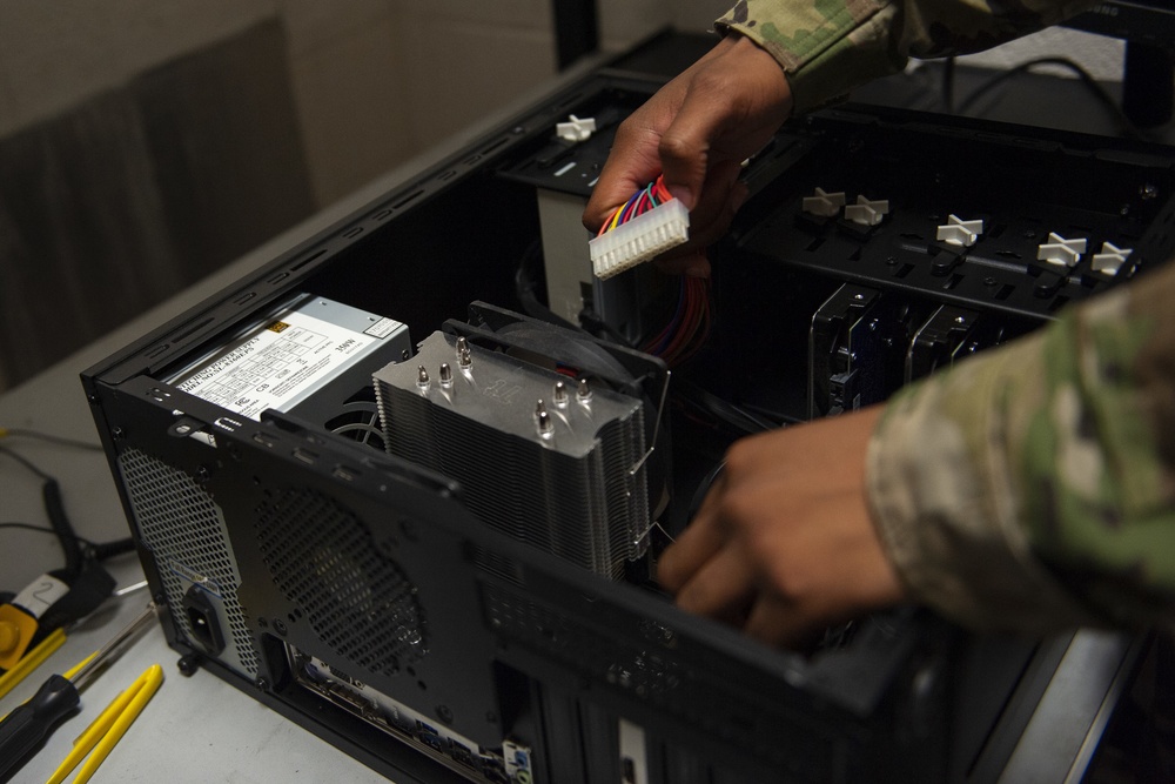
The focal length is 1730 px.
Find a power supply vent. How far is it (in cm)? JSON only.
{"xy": [187, 547], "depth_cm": 84.3}
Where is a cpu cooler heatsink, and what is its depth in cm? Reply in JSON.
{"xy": [524, 448], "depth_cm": 74.7}
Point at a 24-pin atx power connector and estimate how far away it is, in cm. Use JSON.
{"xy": [639, 232], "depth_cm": 83.8}
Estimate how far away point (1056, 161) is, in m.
0.89
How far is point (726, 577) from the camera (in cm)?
68.7
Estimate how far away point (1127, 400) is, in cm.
60.2
